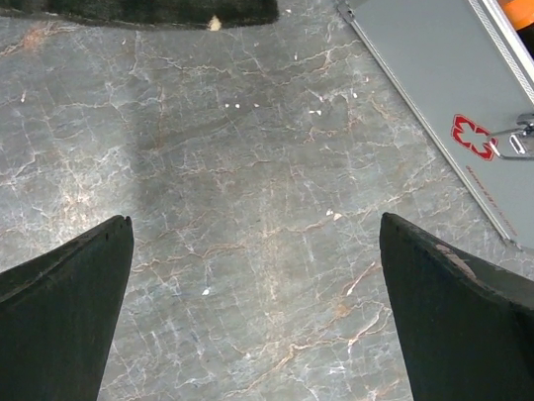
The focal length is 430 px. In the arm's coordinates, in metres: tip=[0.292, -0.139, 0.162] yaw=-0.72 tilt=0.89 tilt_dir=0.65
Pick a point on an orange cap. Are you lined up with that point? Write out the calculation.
Orange cap: pixel (531, 0)
Spot straight below the gripper: (204, 193)
Offset right in the picture ≈ 0.156 m
Offset up in the picture ≈ 0.104 m
Picture right, in the arm's axes = (cos(yaw), sin(yaw)) = (cos(-0.72), sin(-0.72)) = (0.752, -0.659)
Picture up, in the arm's axes = (-sin(yaw), cos(yaw)) = (0.659, 0.752)
Move = offset right × picture right + offset up × picture up = 0.156 × (0.752, -0.659) + 0.104 × (0.659, 0.752) = (0.186, -0.025) m
New position = tip + move = (0.292, -0.139) + (0.186, -0.025) = (0.478, -0.164) m
Length of the move = √(0.186² + (-0.025)²) = 0.188 m
Lined up (within 0.02 m)? 0.188 ≥ 0.02, so no
